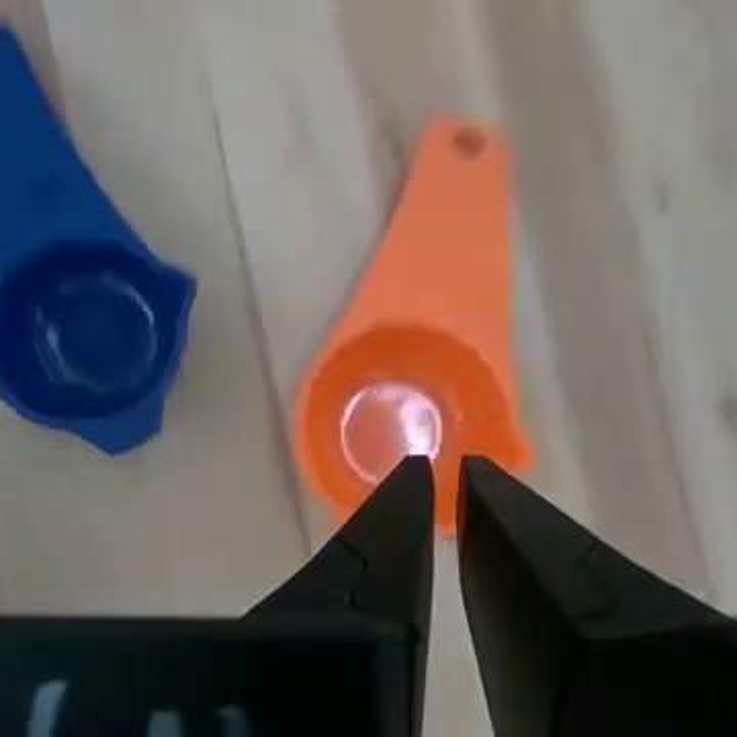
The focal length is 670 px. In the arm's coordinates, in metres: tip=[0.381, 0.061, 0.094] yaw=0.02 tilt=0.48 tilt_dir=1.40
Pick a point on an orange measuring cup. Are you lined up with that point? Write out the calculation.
Orange measuring cup: at (406, 392)
Spot straight below the gripper: (391, 468)
Offset right in the image ≈ 0.002 m
Offset up in the image ≈ 0.022 m
Image right, in the arm's axes = (cos(yaw), sin(yaw)) = (cos(0.02), sin(0.02)) = (1.000, 0.020)
Image up, in the arm's axes = (-sin(yaw), cos(yaw)) = (-0.020, 1.000)
Move = offset right × image right + offset up × image up = 0.002 × (1.000, 0.020) + 0.022 × (-0.020, 1.000) = (0.002, 0.022) m
Goal = tip + move = (0.381, 0.061) + (0.002, 0.022) = (0.383, 0.083) m
Distance to move = √(0.002² + 0.022²) = 0.022 m
Lined up (within 0.02 m)? 0.022 ≥ 0.02, so no
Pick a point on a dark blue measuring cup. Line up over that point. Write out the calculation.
Dark blue measuring cup: at (82, 304)
Spot straight below the gripper: (391, 468)
Offset right in the image ≈ -0.089 m
Offset up in the image ≈ 0.047 m
Image right, in the arm's axes = (cos(yaw), sin(yaw)) = (cos(0.02), sin(0.02)) = (1.000, 0.020)
Image up, in the arm's axes = (-sin(yaw), cos(yaw)) = (-0.020, 1.000)
Move = offset right × image right + offset up × image up = -0.089 × (1.000, 0.020) + 0.047 × (-0.020, 1.000) = (-0.090, 0.045) m
Goal = tip + move = (0.381, 0.061) + (-0.090, 0.045) = (0.291, 0.106) m
Distance to move = √((-0.090)² + 0.045²) = 0.101 m
Already lined up (within 0.02 m)? 0.101 ≥ 0.02, so no
